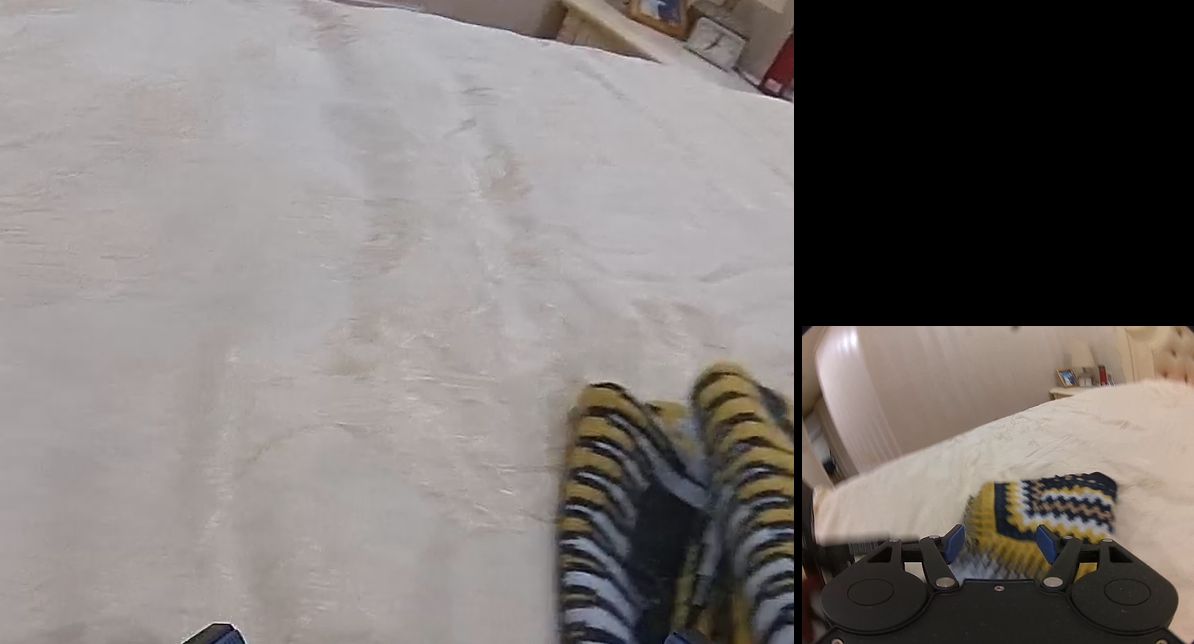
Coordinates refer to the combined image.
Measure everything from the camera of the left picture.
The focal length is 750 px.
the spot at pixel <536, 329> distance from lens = 0.26 m
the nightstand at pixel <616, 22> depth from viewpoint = 1.28 m
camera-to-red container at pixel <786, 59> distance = 1.25 m
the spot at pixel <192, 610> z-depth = 0.14 m
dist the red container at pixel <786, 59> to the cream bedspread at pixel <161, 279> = 1.41 m
